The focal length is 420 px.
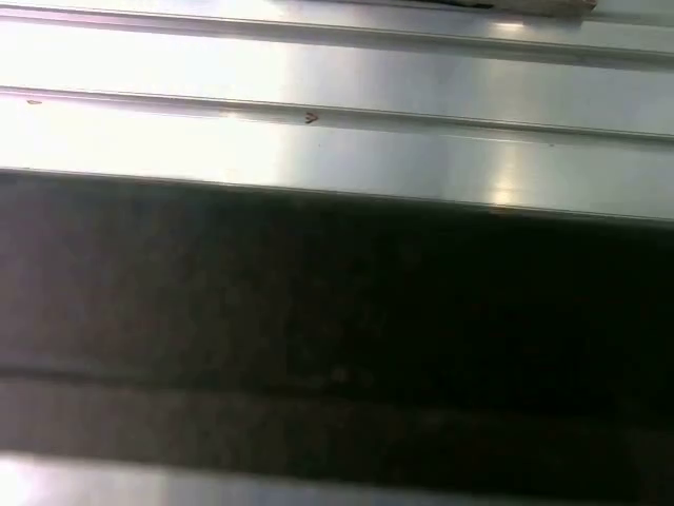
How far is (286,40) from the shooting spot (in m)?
0.198

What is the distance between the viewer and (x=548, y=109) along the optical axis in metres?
0.197

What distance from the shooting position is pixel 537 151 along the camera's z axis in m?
0.197

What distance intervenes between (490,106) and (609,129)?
0.057 metres

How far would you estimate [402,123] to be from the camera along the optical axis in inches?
7.83

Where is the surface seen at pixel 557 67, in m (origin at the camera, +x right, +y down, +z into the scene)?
(0.106, -0.090, 0.197)

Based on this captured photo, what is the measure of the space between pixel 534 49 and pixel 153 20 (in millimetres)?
182

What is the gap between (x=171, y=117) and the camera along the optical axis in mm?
198

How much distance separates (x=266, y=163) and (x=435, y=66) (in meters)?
0.092

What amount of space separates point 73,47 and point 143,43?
34 millimetres

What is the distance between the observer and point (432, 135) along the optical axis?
0.198 m

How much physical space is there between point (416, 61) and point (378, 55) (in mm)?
18

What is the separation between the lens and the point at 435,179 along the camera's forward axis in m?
0.197

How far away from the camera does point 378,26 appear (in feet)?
0.648

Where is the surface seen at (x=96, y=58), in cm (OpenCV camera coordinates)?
(-11.4, -9.5, 19.7)

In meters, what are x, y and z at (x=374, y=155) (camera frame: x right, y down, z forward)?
(0.019, -0.048, 0.198)

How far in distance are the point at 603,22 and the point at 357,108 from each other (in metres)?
0.124

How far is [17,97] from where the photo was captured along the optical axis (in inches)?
7.79
